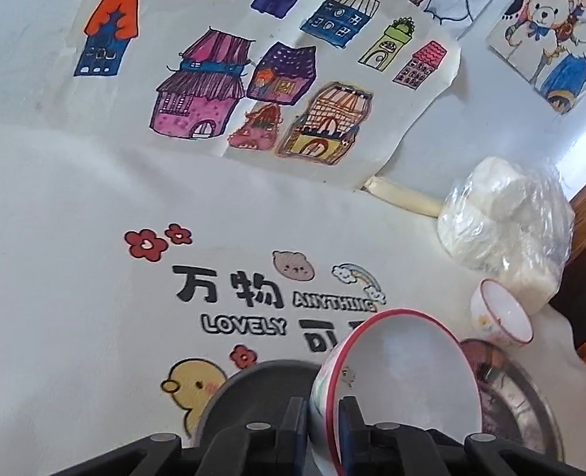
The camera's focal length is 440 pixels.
* **range the big white bowl seen at (406,374) to the desk seen at (44,275):** 21.5cm
* **farther object (the big white bowl seen at (406,374) | the desk seen at (44,275)):** The desk
* **point (2,361) distance from viewpoint:** 18.7cm
* **distance camera to point (204,179):** 38.7cm
* **point (93,267) camera depth:** 26.2cm
* **range to point (128,3):** 28.9cm
* **point (128,3) distance from point (2,361):** 26.6cm
* **nearer item, point (526,256) vs point (261,322):** Point (261,322)
